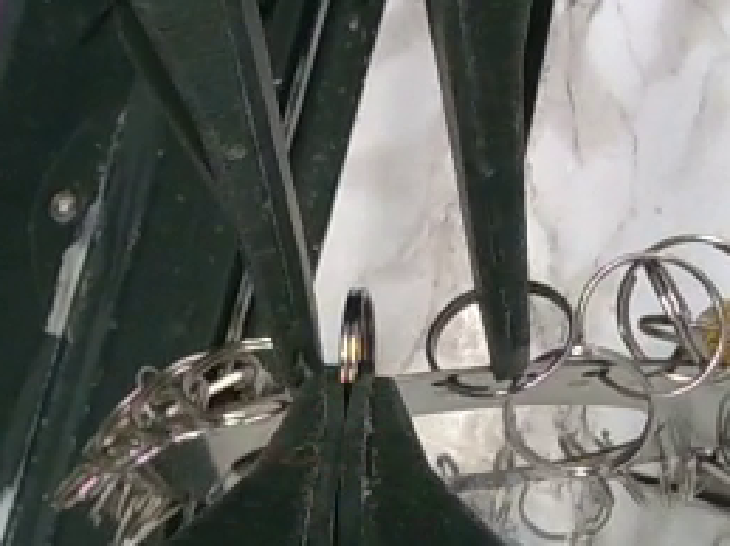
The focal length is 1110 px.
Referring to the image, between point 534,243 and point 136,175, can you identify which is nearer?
point 534,243

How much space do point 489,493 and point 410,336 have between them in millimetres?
59

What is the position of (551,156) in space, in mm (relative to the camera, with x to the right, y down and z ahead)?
(63, -40, 376)

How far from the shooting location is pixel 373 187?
39.4cm

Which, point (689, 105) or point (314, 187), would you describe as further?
point (314, 187)

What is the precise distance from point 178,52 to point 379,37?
28.4 centimetres

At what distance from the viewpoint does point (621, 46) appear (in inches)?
14.91

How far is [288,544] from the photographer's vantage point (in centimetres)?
9.0

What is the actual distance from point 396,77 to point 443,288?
0.273 feet

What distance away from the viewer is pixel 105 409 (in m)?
0.403

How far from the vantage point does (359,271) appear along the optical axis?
387mm

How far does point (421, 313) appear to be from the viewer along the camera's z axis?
1.241ft

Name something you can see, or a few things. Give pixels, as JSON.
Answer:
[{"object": "yellow-capped key", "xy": [728, 322]}, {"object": "thin silvery band", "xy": [618, 384]}]

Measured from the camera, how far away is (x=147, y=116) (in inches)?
16.94

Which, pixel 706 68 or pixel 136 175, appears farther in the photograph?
pixel 136 175

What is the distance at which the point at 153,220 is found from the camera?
0.419 metres

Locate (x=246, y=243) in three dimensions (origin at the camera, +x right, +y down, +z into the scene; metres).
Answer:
(-0.015, -0.004, 0.144)

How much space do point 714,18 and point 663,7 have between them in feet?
0.059
